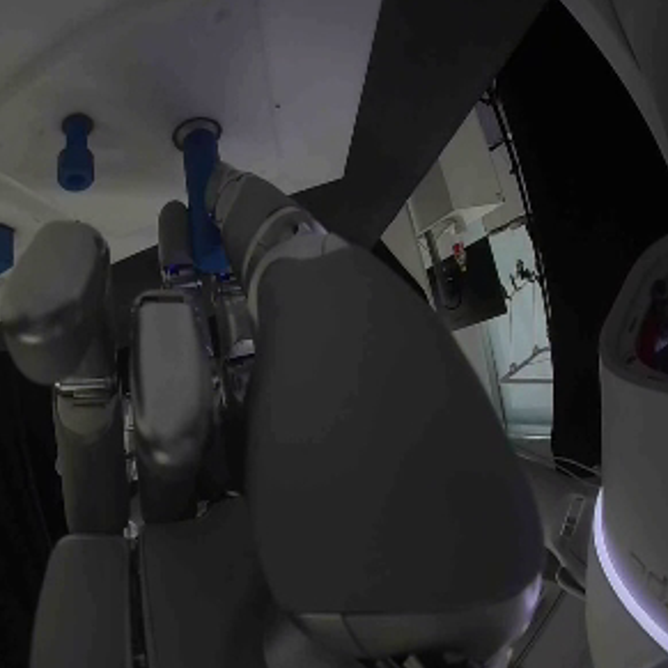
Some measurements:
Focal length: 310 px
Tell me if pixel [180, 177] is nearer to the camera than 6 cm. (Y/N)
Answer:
N
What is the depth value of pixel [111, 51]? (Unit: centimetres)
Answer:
6.0 cm
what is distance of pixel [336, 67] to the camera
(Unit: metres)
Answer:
0.115 m
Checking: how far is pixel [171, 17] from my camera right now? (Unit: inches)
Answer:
2.4 in
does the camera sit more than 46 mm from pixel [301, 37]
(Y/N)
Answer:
Y
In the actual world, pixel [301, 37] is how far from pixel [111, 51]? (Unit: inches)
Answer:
2.7 in
